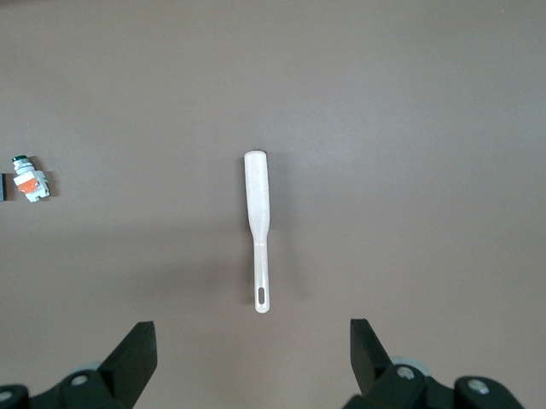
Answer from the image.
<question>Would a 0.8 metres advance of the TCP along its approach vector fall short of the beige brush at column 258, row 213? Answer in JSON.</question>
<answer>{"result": false}</answer>
